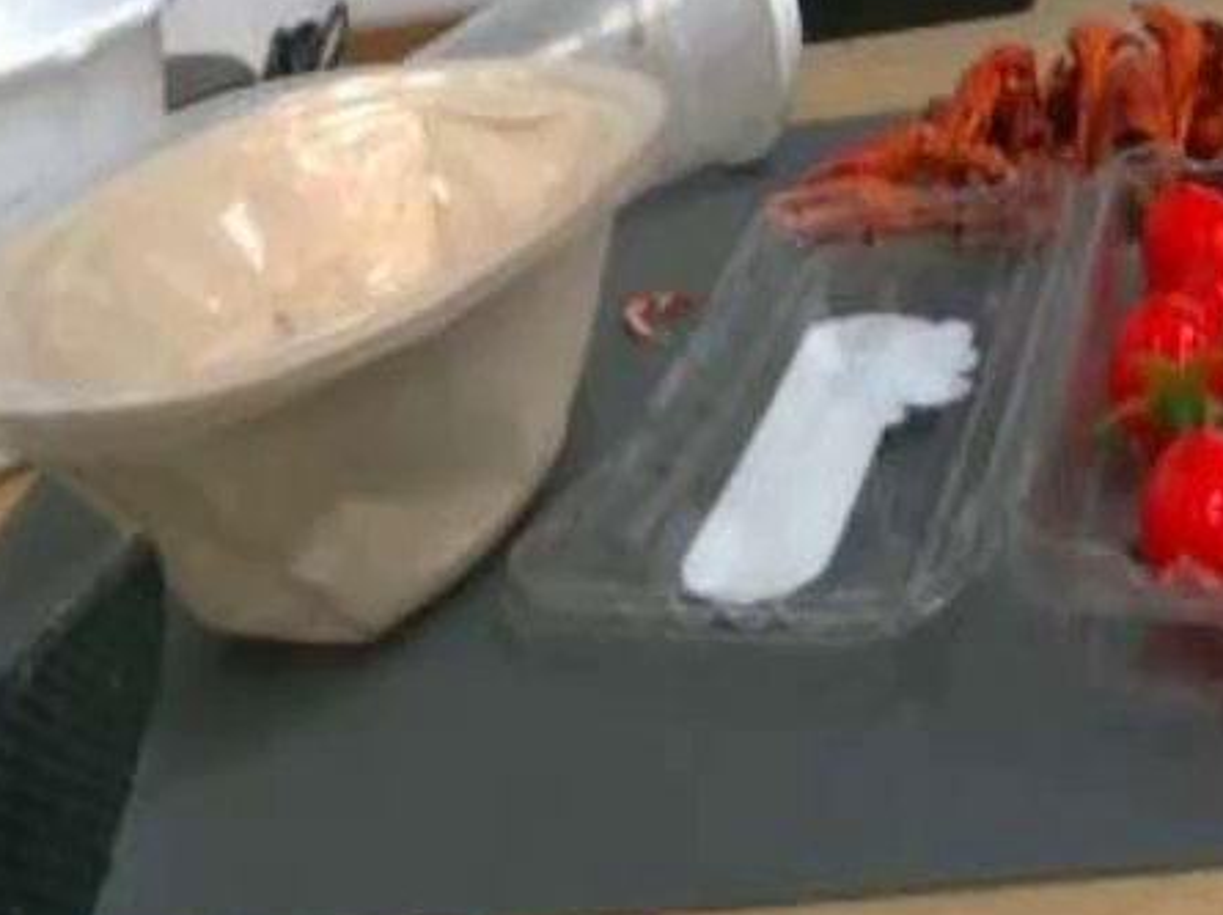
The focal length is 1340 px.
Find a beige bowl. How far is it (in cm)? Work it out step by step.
Location: (355, 254)
Edge pixels: (151, 157), (559, 445)
Size in the image = sqrt((559 - 151)^2 + (445 - 157)^2) = 499 px
True size: about 12.7 cm
Distance = focal length * true size / size in the image = 1340 * 12.7 / 499 = 34.1 cm
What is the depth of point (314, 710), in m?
0.28
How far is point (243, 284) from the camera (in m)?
0.35
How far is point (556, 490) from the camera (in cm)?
33.8
